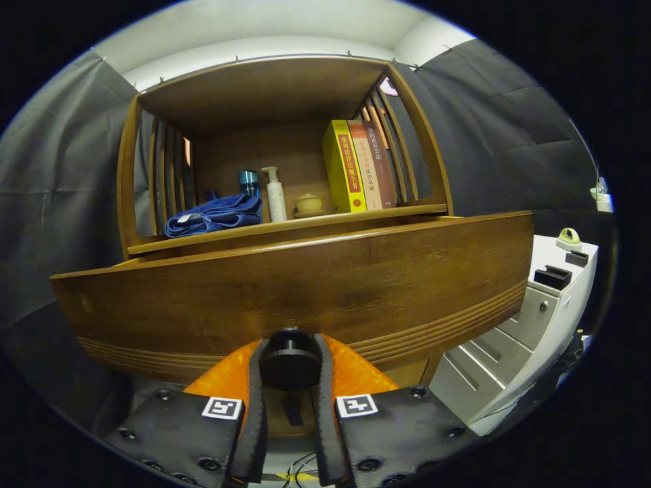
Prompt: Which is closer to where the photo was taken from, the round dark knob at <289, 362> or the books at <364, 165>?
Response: The round dark knob.

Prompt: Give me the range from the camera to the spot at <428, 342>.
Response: Approximately 164 mm.

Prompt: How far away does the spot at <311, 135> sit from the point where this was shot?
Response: Approximately 711 mm.

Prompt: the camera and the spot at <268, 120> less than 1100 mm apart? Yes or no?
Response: Yes.

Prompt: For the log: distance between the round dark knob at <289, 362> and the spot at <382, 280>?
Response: Approximately 86 mm.

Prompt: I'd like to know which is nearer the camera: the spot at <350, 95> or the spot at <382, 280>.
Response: The spot at <382, 280>.

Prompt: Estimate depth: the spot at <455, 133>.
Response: Approximately 1199 mm.

